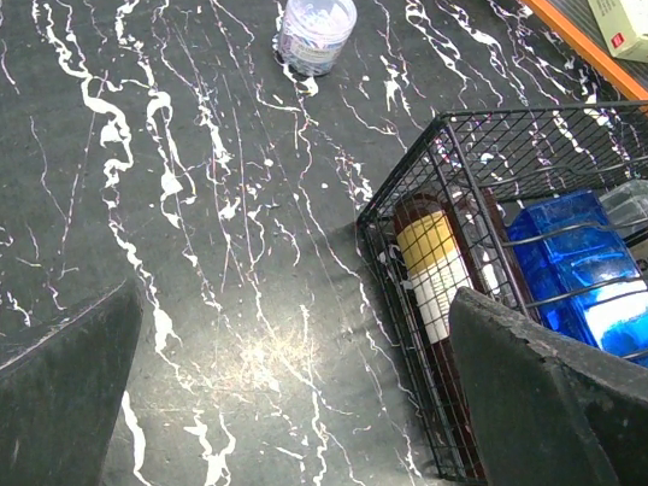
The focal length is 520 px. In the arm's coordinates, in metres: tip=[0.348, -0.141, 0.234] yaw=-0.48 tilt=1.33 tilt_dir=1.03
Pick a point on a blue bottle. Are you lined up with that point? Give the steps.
Blue bottle: at (579, 258)
Where the gripper would land if lowered vertically: (211, 395)
Offset right in the picture ~ 0.252 m
Offset up in the picture ~ 0.095 m
Picture right, in the arm's axes = (cos(yaw), sin(yaw)) = (cos(-0.48), sin(-0.48)) = (0.887, -0.462)
Picture up, in the arm's axes = (-sin(yaw), cos(yaw)) = (0.462, 0.887)
Move = offset right * picture right + offset up * picture up = 0.252 * (0.887, -0.462) + 0.095 * (0.462, 0.887) = (0.267, -0.032) m
New position = tip + move = (0.348, -0.141) + (0.267, -0.032) = (0.615, -0.173) m
Distance to move = sqrt(0.267**2 + (-0.032)**2) = 0.269 m
Lined up (within 0.02 m)? 0.269 >= 0.02, so no
